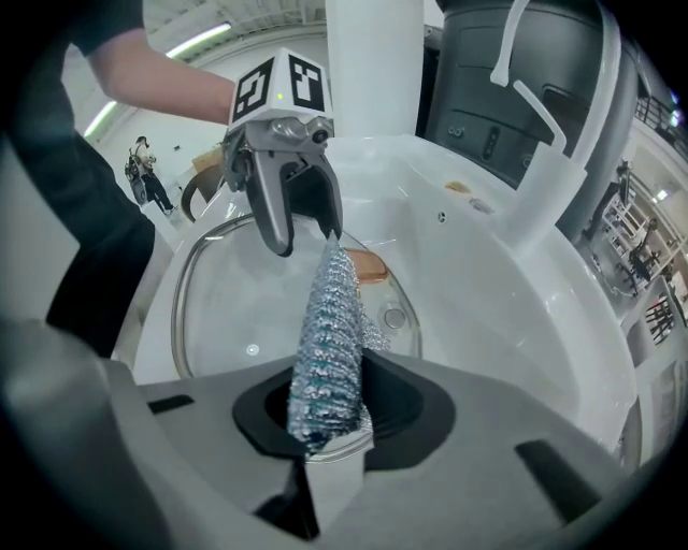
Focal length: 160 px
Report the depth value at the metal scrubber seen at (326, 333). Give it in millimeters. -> 71 mm
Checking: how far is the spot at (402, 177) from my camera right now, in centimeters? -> 31.2 cm
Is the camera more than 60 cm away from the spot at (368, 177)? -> no
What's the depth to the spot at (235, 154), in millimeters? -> 114 mm
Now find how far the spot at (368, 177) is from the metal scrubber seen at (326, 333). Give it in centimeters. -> 38.1 cm
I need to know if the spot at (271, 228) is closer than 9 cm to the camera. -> no
